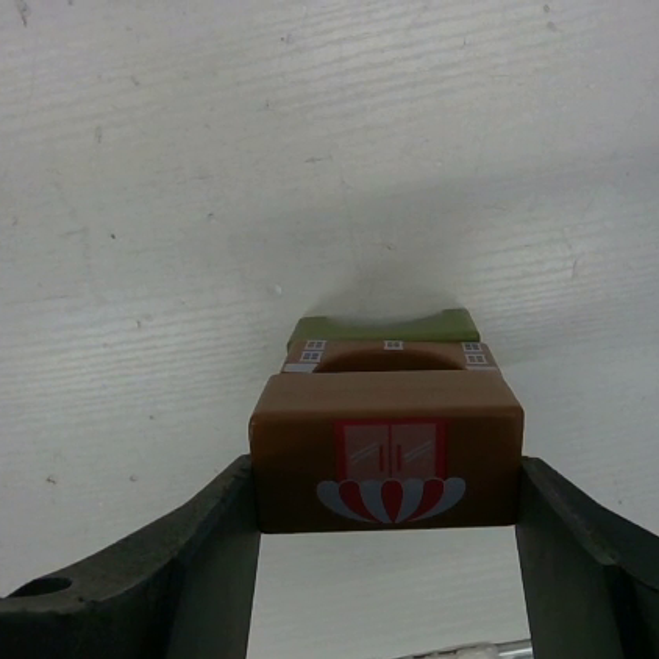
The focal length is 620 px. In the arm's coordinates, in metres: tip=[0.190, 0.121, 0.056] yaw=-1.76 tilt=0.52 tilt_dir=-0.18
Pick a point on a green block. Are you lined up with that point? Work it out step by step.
Green block: at (453, 324)
Spot straight below the gripper: (395, 458)
Error right in the picture ≈ 0.018 m
Error up in the picture ≈ 0.017 m
Picture right, in the arm's axes = (cos(yaw), sin(yaw)) = (cos(-1.76), sin(-1.76)) = (-0.188, -0.982)
Picture up, in the arm's axes = (-sin(yaw), cos(yaw)) = (0.982, -0.188)
Move = error right * picture right + error up * picture up = 0.018 * (-0.188, -0.982) + 0.017 * (0.982, -0.188) = (0.013, -0.021) m
New position = tip + move = (0.190, 0.121) + (0.013, -0.021) = (0.203, 0.100) m
Length of the move = sqrt(0.013^2 + (-0.021)^2) = 0.025 m
Lined up (within 0.02 m)? 0.025 >= 0.02, so no
